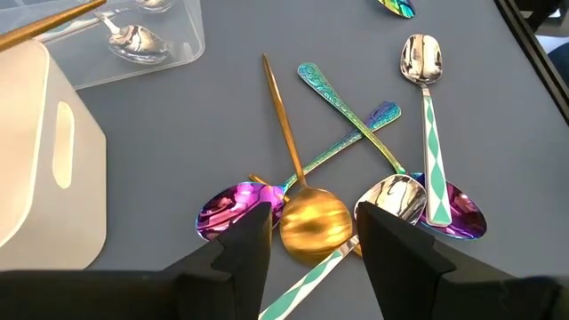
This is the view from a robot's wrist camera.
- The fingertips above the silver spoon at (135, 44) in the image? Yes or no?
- no
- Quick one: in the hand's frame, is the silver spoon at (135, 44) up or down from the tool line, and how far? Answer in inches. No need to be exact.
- 3in up
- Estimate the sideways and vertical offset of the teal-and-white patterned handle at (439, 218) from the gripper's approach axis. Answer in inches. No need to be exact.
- 4in right, 2in down
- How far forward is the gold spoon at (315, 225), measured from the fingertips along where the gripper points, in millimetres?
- 74mm
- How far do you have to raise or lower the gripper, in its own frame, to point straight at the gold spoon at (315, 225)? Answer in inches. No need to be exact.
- 2in down
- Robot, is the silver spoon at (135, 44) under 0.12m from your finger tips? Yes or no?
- no
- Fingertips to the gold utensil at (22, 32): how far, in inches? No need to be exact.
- 8in
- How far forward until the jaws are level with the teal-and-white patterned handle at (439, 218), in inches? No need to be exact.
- 3in
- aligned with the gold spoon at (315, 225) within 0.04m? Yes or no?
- no
